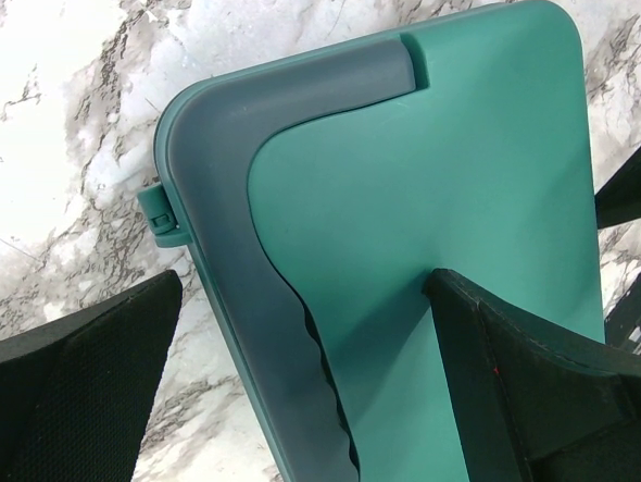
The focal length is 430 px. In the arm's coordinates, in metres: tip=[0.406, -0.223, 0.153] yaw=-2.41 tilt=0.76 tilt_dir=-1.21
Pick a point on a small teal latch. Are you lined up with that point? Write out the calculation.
Small teal latch: pixel (171, 236)
Going straight down, the gripper lands at: (304, 279)
Gap right in the image ≈ -0.043 m
Gap up in the image ≈ 0.020 m
Image right, in the arm's axes = (cos(yaw), sin(yaw)) = (cos(-2.41), sin(-2.41)) = (-0.744, -0.668)
Image up, in the arm's axes = (-sin(yaw), cos(yaw)) = (0.668, -0.744)
Move = gap right × image right + gap up × image up = -0.043 × (-0.744, -0.668) + 0.020 × (0.668, -0.744) = (0.045, 0.014) m
New position = tip + move = (0.406, -0.223) + (0.045, 0.014) = (0.451, -0.209) m
Distance to move = √(0.045² + 0.014²) = 0.047 m
Lined up (within 0.02 m)? 0.047 ≥ 0.02, so no
